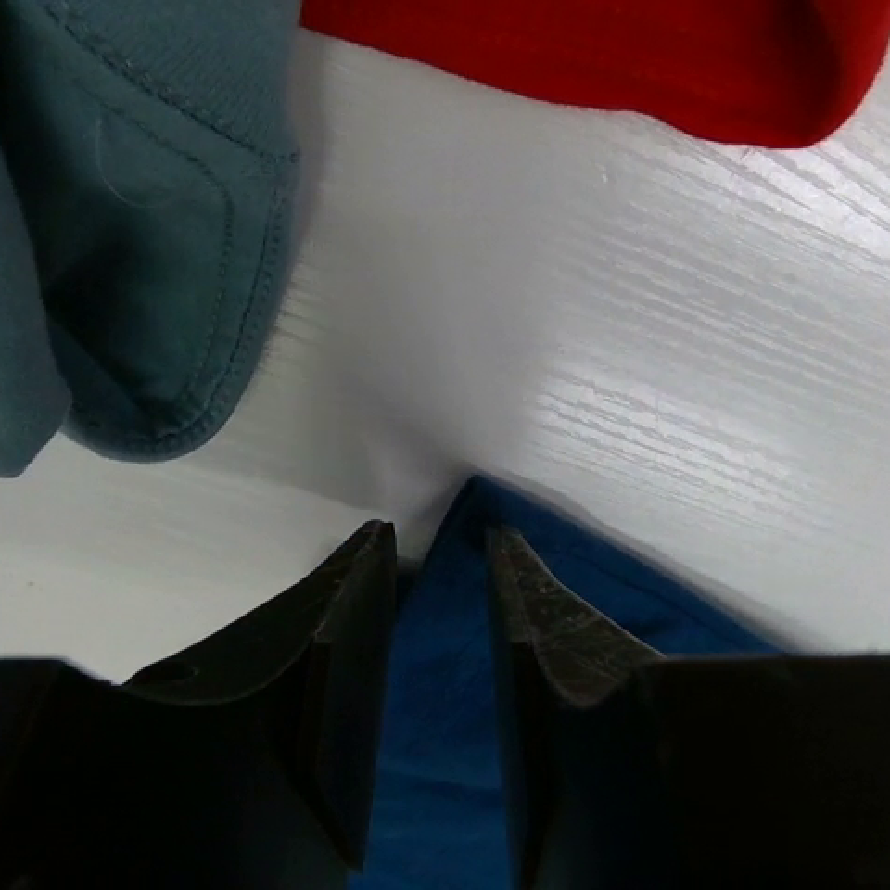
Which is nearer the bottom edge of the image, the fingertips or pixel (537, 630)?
Pixel (537, 630).
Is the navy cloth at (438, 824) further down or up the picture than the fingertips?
Down.
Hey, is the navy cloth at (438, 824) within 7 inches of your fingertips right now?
Yes.
